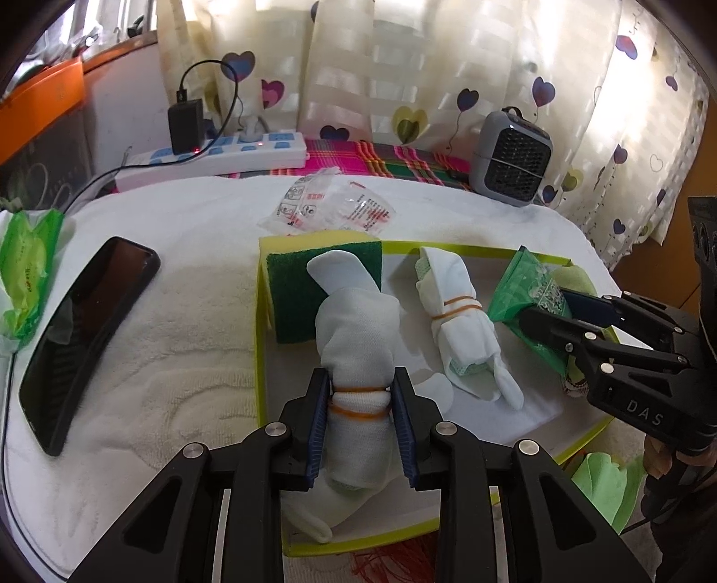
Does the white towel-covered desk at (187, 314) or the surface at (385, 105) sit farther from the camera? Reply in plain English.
Probably the surface at (385, 105).
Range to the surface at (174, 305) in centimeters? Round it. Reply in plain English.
15 centimetres from the camera.
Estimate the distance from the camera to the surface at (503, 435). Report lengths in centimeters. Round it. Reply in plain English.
I'd say 13 centimetres.
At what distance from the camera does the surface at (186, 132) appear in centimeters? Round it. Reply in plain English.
Roughly 24 centimetres from the viewpoint.
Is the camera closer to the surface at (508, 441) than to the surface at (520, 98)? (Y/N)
Y
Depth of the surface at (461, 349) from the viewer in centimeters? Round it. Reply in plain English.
Approximately 13 centimetres.
